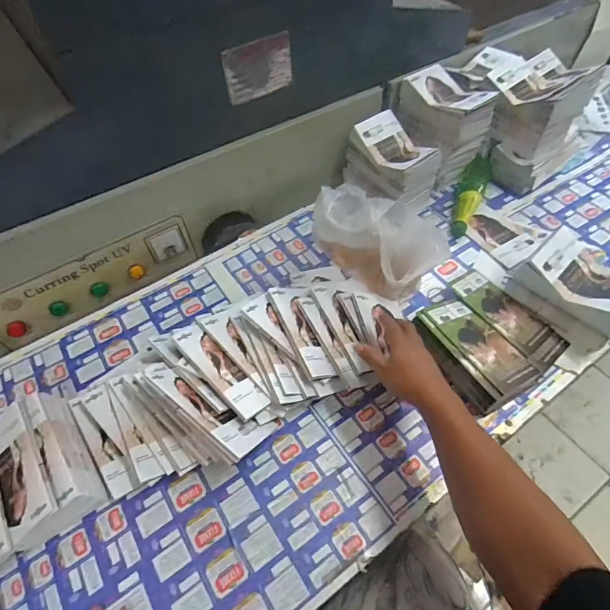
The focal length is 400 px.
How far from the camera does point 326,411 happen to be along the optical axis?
24.61 inches

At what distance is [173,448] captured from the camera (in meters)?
0.568

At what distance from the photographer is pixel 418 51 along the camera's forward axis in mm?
896

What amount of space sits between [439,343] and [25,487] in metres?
0.598

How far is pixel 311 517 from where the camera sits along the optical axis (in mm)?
534

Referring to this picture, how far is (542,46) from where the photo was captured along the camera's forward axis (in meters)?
1.166

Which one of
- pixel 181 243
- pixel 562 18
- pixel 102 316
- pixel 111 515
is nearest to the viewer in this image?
pixel 111 515

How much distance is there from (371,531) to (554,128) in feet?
2.794

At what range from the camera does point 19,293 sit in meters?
0.724

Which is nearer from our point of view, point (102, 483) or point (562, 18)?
point (102, 483)

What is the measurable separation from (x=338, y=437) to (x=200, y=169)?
1.808ft

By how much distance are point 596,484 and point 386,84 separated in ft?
4.189

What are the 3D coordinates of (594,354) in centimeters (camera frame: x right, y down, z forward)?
(48.4, 8.3, 65.6)

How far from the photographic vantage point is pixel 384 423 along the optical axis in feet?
1.991

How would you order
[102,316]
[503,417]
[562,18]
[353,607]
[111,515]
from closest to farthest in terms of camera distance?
[353,607] < [111,515] < [503,417] < [102,316] < [562,18]

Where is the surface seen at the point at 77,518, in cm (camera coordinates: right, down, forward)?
(-30.6, 28.8, 55.0)

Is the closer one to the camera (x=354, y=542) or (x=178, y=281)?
(x=354, y=542)

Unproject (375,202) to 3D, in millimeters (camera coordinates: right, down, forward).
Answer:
(105, -151, 596)

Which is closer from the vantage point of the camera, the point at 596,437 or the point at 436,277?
the point at 436,277

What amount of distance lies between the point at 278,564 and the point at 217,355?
0.295 meters

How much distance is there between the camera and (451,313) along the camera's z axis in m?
0.660

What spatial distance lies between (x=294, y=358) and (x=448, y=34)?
0.813m

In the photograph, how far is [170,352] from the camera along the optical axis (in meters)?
0.630
